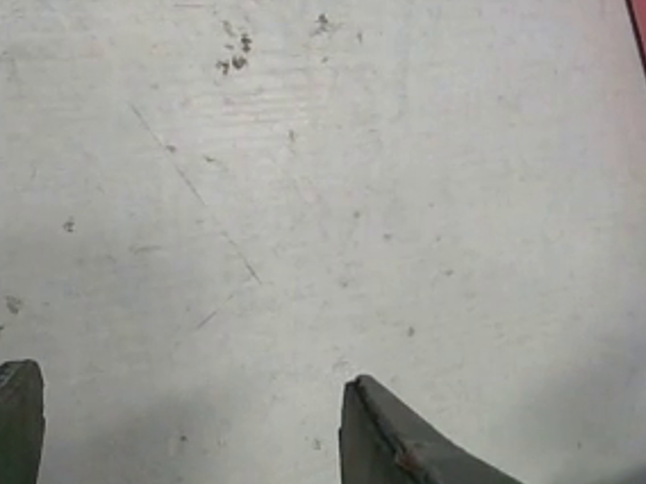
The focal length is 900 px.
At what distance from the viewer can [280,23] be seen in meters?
0.207

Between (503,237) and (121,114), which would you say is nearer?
(121,114)

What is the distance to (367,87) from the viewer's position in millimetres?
223

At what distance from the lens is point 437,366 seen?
23.6cm

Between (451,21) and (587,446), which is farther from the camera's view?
(587,446)

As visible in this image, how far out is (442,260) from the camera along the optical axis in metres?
0.237

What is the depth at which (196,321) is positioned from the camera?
0.190 meters

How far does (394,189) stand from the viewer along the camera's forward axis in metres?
0.228

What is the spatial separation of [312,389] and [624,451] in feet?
0.411

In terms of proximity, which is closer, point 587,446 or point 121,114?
point 121,114

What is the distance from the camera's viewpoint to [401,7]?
23.1 centimetres

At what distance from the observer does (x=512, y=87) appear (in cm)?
25.7

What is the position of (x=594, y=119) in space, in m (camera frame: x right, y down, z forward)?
(0.080, -0.036, 0.280)

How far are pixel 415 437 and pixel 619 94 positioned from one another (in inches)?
8.05

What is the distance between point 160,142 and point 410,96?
74 mm

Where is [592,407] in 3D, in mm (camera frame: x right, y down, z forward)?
(80, 50, 276)

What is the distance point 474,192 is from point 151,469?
11.6 centimetres

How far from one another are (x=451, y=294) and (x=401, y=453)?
0.137m

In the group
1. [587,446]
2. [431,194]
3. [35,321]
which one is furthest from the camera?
[587,446]

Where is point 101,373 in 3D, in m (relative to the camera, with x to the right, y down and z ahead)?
(-0.045, 0.027, 0.176)

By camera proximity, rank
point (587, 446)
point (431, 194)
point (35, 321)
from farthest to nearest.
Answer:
1. point (587, 446)
2. point (431, 194)
3. point (35, 321)

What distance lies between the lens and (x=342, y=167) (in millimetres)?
217

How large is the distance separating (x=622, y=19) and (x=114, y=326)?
0.632 feet
